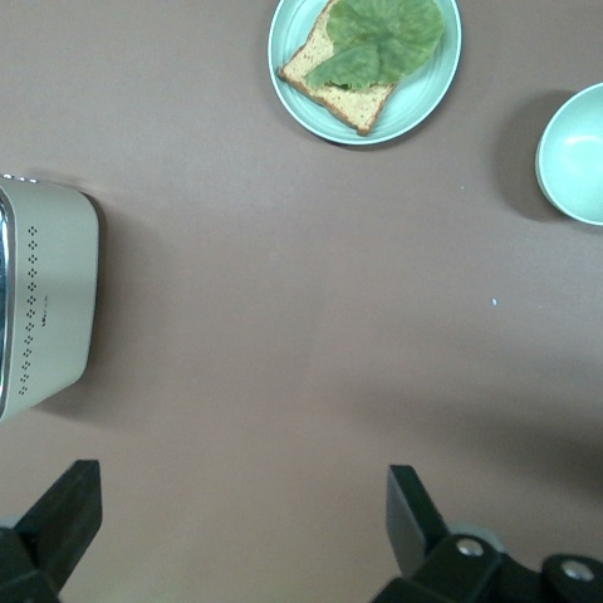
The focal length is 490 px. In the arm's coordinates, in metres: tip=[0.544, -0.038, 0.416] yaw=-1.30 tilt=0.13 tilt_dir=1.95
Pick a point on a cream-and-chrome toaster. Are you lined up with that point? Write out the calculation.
Cream-and-chrome toaster: pixel (33, 302)
Spot straight below the gripper: (314, 322)
Offset right in the picture ≈ -0.267 m
Offset up in the picture ≈ 0.041 m
Picture right, in the arm's axes = (cos(yaw), sin(yaw)) = (cos(-1.30), sin(-1.30)) = (0.267, -0.964)
Picture up, in the arm's axes = (-sin(yaw), cos(yaw)) = (0.964, 0.267)
Move = offset right × picture right + offset up × picture up = -0.267 × (0.267, -0.964) + 0.041 × (0.964, 0.267) = (-0.032, 0.268) m
New position = tip + move = (0.544, -0.038) + (-0.032, 0.268) = (0.512, 0.230) m
Distance to move = √((-0.032)² + 0.268²) = 0.270 m
Lined up (within 0.02 m)? 0.270 ≥ 0.02, so no
